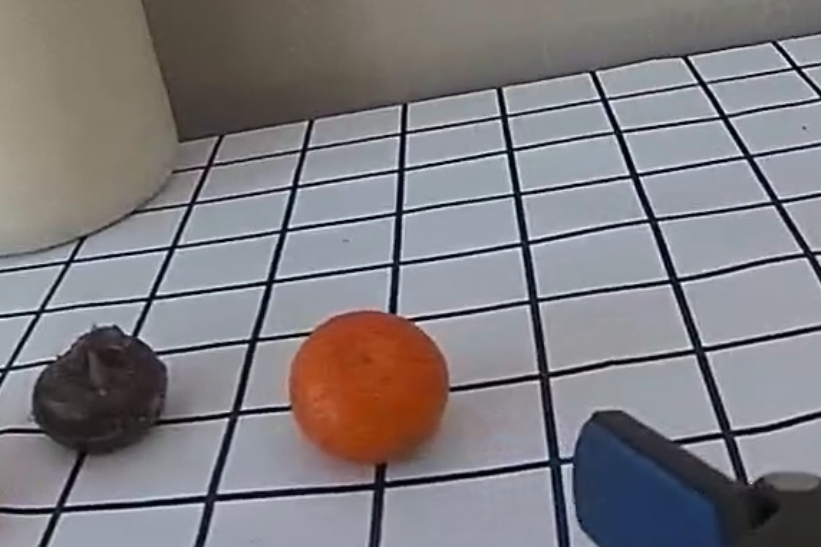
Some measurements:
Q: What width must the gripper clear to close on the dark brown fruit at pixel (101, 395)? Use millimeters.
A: Maybe 41 mm.
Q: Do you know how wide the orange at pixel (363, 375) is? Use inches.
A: About 1.7 in, judging by the image.
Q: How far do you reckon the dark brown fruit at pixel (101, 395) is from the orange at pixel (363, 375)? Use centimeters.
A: That's roughly 8.7 cm.
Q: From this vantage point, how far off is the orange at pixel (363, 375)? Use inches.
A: I'd estimate 10.9 in.
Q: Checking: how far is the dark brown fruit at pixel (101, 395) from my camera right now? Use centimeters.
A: About 31.8 cm.
